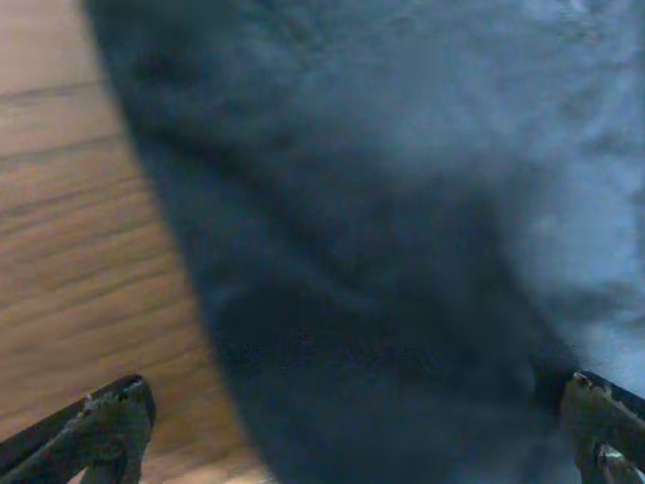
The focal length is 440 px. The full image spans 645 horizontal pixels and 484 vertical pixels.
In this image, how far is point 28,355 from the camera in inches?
4.00

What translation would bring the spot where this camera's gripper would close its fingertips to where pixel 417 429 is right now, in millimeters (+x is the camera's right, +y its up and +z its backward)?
(16, -12, -10)

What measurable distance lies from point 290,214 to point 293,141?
0.018 m

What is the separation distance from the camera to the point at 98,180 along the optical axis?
0.347 ft

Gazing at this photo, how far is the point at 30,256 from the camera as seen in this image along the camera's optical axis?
0.339 feet

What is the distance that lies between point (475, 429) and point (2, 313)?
11.3 centimetres

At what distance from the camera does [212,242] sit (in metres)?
0.106

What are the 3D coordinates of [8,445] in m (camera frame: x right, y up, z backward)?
(-0.046, -0.030, -0.068)

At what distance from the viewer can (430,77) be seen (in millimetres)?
111

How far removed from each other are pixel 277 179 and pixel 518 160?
6.3 centimetres

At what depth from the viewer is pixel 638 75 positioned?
0.117 m

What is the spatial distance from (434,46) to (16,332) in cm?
12.0

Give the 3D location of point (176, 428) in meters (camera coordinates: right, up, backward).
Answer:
(-0.033, -0.043, -0.103)

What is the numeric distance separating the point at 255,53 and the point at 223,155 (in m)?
0.026

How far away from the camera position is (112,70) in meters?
0.107

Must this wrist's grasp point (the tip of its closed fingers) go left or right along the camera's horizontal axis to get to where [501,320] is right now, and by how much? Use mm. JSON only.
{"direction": "right", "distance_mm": 39}

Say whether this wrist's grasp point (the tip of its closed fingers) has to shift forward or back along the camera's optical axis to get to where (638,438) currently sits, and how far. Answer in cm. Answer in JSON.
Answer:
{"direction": "back", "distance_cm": 2.6}

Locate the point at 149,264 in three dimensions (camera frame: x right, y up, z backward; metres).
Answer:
(-0.040, -0.005, -0.105)

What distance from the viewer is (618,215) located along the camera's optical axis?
0.371 feet

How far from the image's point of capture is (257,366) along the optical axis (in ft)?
0.344

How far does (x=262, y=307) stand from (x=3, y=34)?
0.086 meters

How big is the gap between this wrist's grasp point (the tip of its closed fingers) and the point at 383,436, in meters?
0.018
